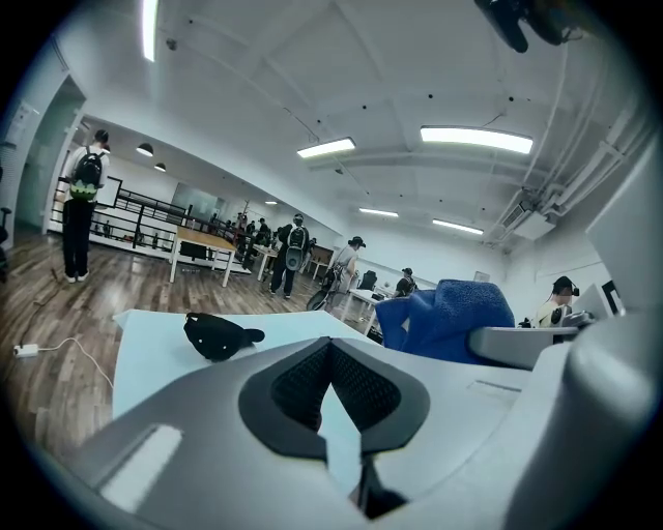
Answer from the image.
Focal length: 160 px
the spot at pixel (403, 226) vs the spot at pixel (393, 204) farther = The spot at pixel (403, 226).
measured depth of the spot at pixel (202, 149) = 7.0 ft.
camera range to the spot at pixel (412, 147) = 7.5 ft.
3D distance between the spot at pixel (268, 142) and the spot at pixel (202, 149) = 5.0 ft.
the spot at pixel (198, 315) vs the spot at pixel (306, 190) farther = The spot at pixel (306, 190).
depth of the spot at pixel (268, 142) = 10.0 ft.
